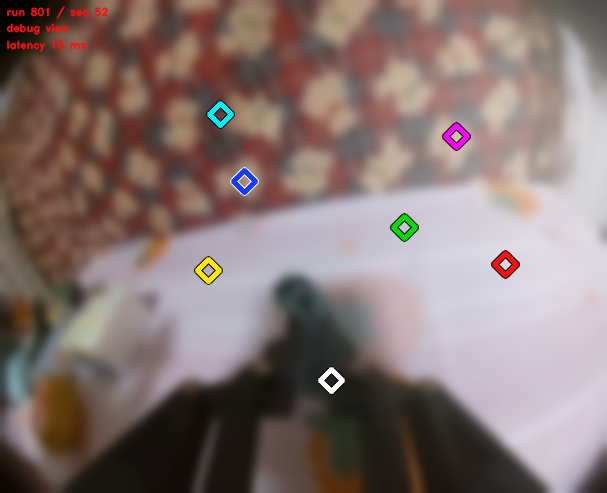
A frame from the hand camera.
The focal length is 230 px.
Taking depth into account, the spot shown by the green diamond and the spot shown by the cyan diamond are 257 mm apart.
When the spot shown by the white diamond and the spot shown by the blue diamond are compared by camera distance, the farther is the spot shown by the blue diamond.
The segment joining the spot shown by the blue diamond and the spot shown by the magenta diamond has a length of 304 mm.
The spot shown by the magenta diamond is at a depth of 229 mm.
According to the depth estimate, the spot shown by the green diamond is 238 mm from the camera.
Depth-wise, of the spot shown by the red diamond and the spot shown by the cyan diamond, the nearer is the spot shown by the red diamond.
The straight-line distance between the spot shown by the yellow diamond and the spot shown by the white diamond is 239 mm.
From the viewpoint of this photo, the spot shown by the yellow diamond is 273 mm away.
